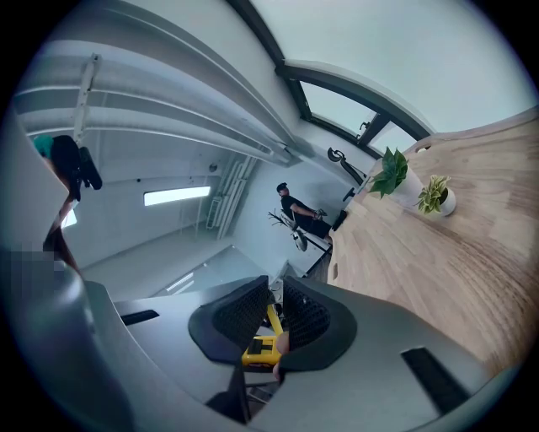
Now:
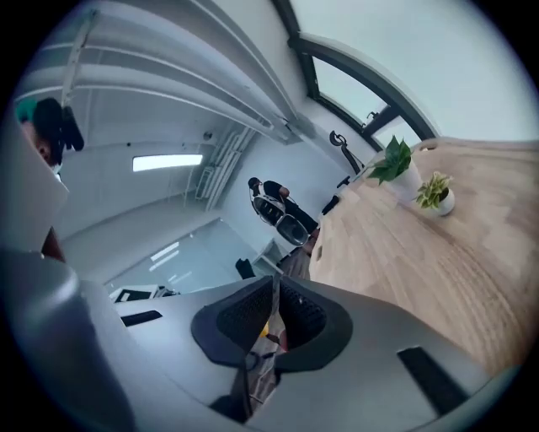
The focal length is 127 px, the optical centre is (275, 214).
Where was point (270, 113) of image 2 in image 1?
[269, 140]
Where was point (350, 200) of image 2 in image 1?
[358, 213]
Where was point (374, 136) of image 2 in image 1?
[370, 144]
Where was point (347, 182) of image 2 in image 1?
[352, 194]
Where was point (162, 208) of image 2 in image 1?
[175, 240]
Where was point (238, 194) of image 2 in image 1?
[248, 220]
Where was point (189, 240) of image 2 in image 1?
[203, 269]
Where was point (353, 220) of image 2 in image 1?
[363, 233]
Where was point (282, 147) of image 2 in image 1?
[284, 169]
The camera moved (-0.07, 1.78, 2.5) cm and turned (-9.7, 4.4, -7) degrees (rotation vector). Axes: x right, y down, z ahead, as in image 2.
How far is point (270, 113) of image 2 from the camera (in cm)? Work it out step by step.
Same point in image 1: (269, 140)
Lens distortion: too large to triangulate
Depth by eye ≈ 145.9 cm
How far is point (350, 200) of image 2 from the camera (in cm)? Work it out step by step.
Same point in image 1: (358, 213)
Lens distortion: too large to triangulate
Depth by eye ≈ 74.8 cm
